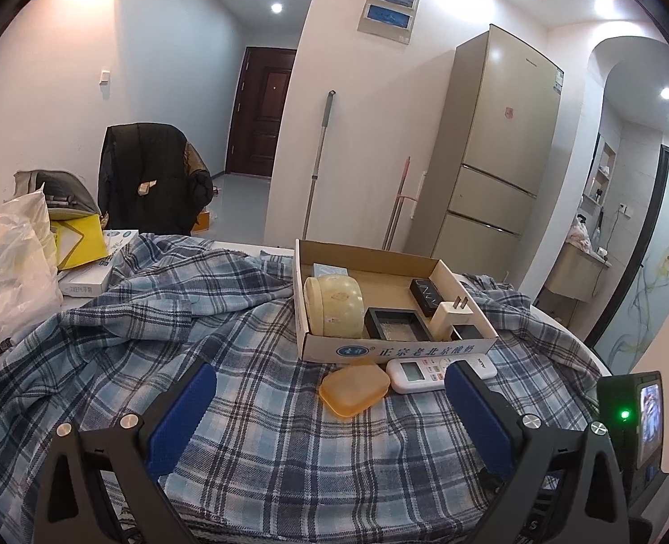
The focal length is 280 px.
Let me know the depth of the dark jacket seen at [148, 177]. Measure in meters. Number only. 1.074
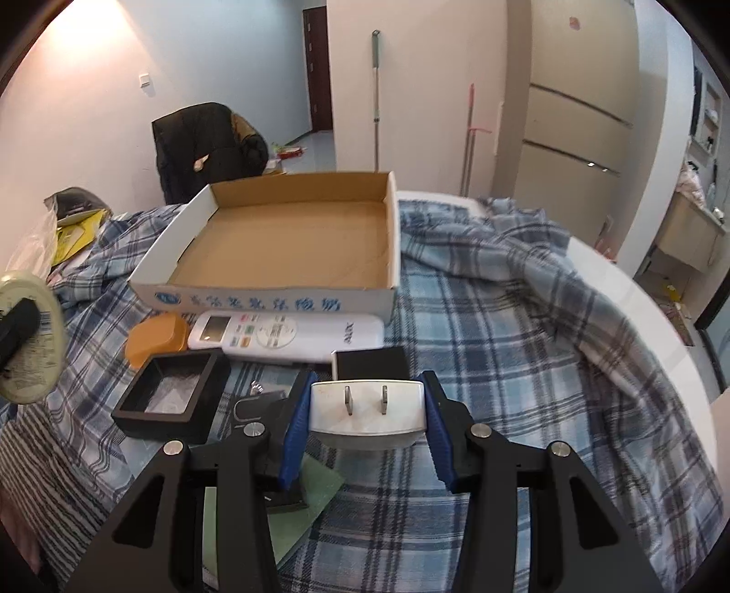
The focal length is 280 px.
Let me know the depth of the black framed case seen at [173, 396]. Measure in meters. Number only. 0.140
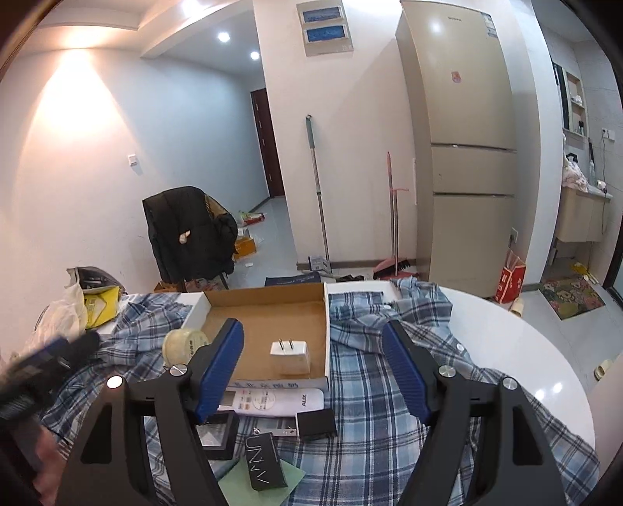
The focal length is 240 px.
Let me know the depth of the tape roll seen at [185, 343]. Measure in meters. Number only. 0.280
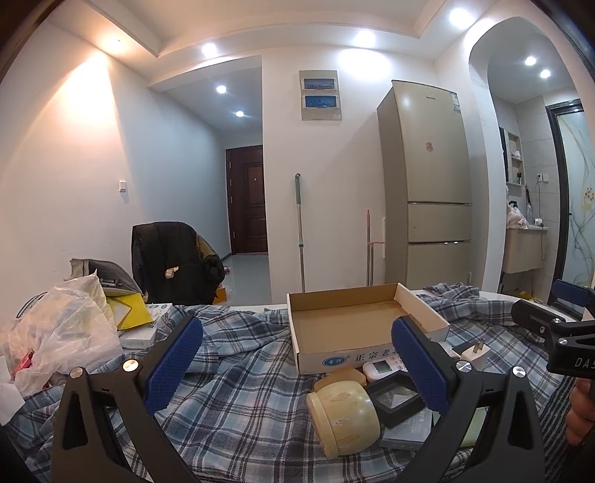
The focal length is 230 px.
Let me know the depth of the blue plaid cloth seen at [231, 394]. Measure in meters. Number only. 0.234
